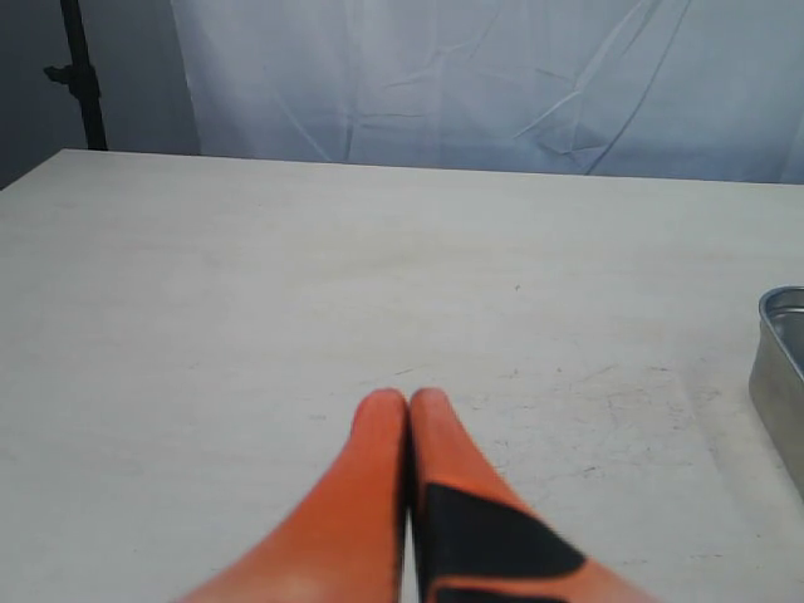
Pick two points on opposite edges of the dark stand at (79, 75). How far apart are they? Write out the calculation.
Physical size ≈ 4.7 cm
Edges: (54, 82), (95, 72)
Size in pixels = √((95 − 54)² + (82 − 72)²) = 42 px
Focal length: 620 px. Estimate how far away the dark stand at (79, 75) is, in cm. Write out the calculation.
Distance = focal length × physical size / size in pixels = 620 × 4.7 / 42 = 69.4 cm
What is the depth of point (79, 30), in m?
0.692
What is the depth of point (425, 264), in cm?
51.2
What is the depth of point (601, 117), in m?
0.700
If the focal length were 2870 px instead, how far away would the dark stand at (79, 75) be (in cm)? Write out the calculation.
Distance = focal length × physical size / size in pixels = 2870 × 4.7 / 42 = 321.2 cm
